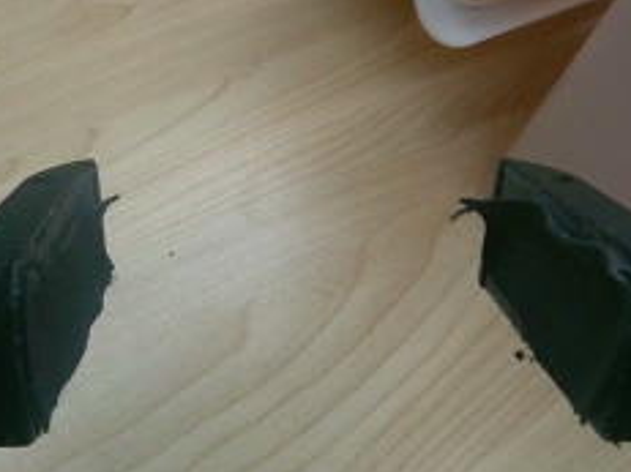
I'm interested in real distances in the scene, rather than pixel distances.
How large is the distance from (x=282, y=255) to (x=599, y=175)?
109 mm

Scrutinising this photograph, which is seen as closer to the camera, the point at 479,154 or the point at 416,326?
the point at 416,326

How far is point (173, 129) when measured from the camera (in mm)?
242

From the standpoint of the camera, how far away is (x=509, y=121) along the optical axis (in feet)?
0.922

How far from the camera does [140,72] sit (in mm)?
254

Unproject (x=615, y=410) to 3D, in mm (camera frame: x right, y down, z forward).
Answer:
(39, 23, 82)

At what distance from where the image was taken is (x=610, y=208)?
0.298 feet

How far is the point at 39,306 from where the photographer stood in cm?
7.6

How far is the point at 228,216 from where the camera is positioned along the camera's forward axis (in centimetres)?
22.7

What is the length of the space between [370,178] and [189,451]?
12.8 cm

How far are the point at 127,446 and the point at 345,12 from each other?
22.6cm

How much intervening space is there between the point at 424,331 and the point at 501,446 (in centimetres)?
4.4

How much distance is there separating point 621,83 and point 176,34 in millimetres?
186

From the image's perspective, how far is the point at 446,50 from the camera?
297 mm

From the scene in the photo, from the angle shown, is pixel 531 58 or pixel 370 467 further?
pixel 531 58

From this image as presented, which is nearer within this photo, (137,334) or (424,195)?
(137,334)

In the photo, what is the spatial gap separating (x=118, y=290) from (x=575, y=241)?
15.9cm

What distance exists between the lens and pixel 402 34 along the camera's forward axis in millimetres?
298

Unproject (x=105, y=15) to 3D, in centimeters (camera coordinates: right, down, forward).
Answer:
(-9.9, -10.5, 26.8)

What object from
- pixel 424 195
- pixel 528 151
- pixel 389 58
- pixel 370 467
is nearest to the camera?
pixel 370 467

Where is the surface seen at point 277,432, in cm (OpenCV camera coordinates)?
(-1.3, 6.3, 19.2)

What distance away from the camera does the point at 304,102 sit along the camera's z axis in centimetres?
26.3

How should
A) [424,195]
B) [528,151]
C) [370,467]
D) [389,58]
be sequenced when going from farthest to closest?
1. [389,58]
2. [424,195]
3. [528,151]
4. [370,467]
